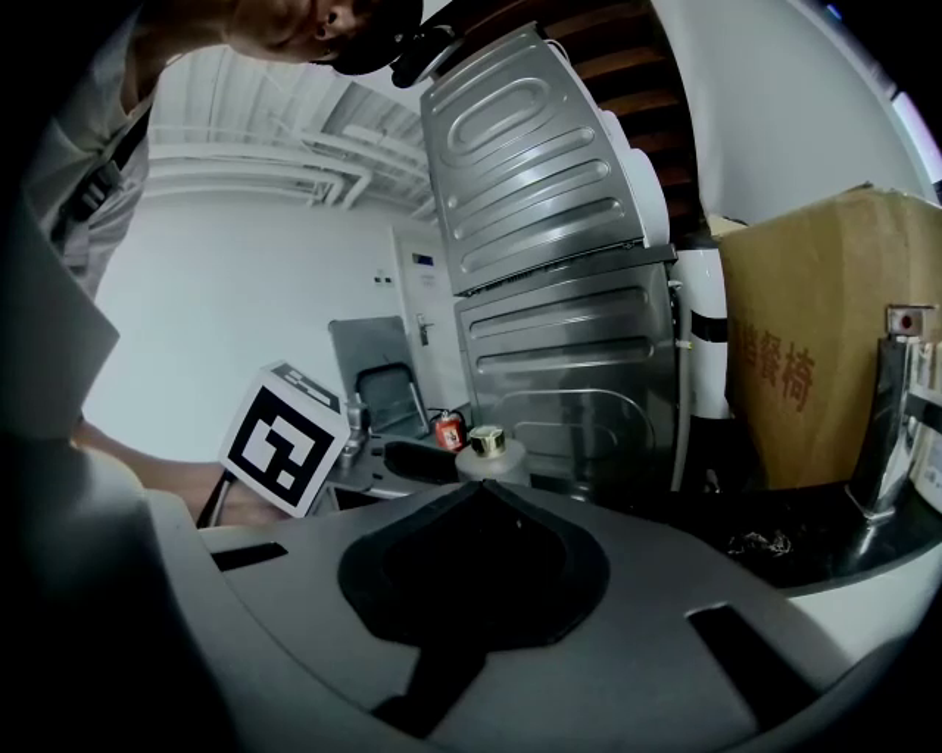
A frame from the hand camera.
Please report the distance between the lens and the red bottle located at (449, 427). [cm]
95
